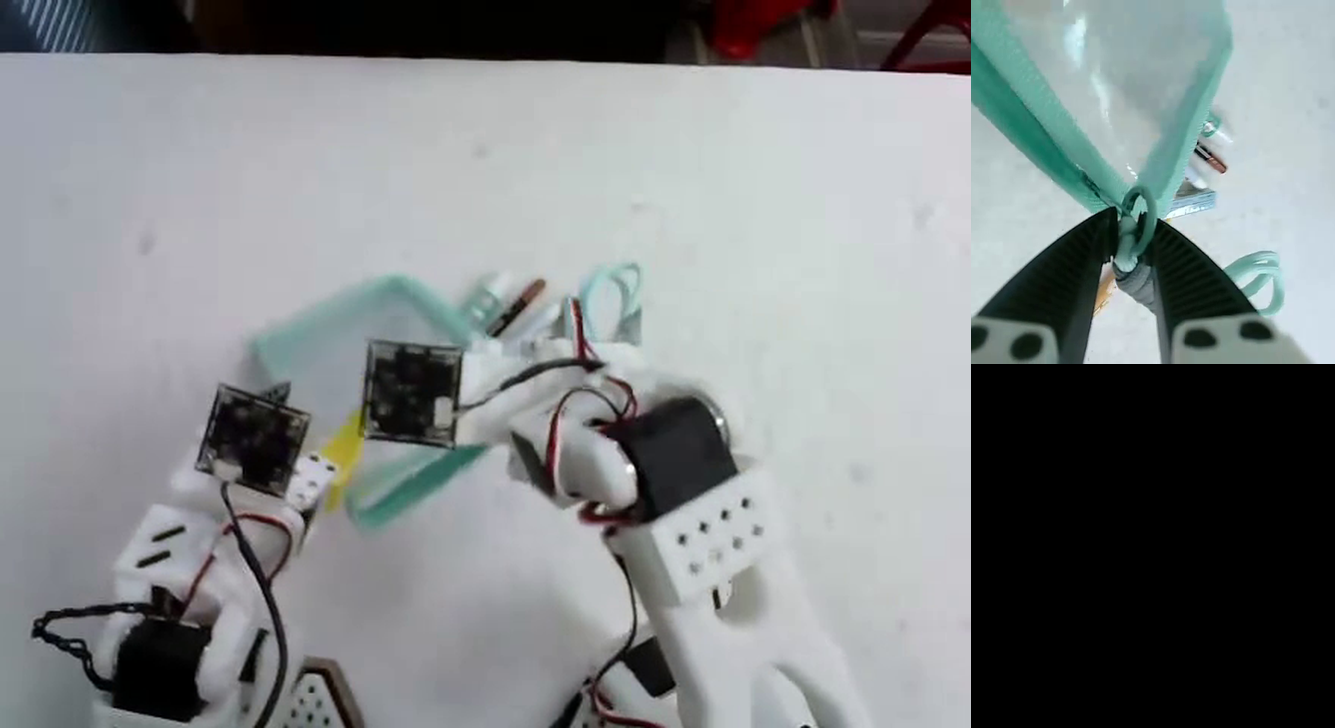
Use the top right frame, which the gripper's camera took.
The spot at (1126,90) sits 24.7 centimetres from the camera.
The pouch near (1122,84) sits 24.4 centimetres from the camera.
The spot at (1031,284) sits 9.4 centimetres from the camera.
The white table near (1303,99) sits 33.6 centimetres from the camera.
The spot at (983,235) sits 23.4 centimetres from the camera.
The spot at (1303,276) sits 37.6 centimetres from the camera.
